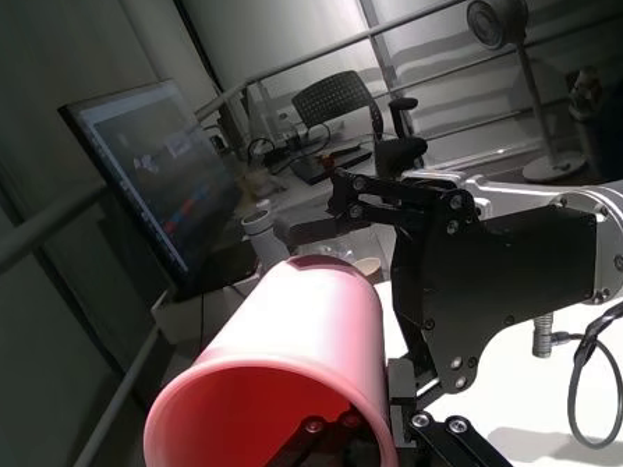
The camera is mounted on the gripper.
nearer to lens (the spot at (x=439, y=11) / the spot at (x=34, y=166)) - The spot at (x=34, y=166)
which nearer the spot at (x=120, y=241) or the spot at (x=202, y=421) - The spot at (x=202, y=421)
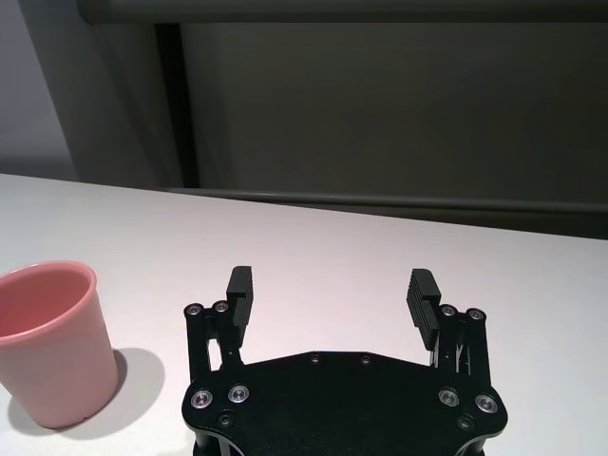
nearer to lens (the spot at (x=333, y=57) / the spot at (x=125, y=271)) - The spot at (x=125, y=271)
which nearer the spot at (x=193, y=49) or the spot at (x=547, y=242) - The spot at (x=547, y=242)
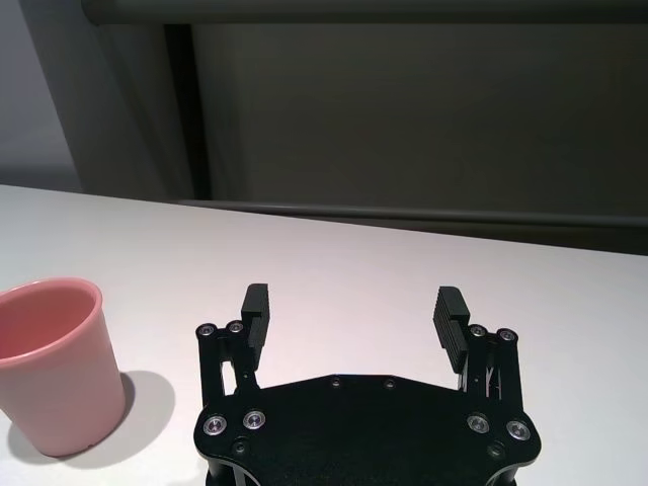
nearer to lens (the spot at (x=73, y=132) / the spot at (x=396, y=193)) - The spot at (x=73, y=132)
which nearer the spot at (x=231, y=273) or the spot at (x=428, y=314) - The spot at (x=428, y=314)
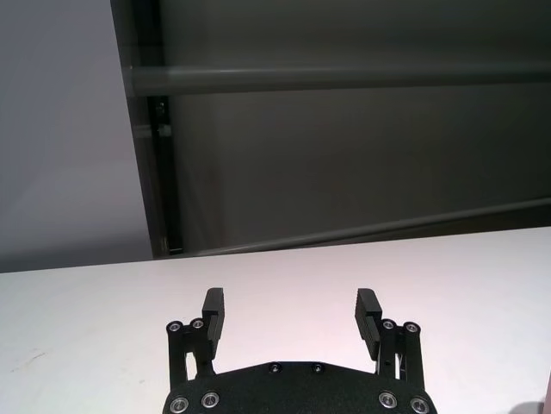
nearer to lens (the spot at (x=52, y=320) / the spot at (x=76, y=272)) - The spot at (x=52, y=320)
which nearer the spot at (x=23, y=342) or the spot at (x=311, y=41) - The spot at (x=23, y=342)
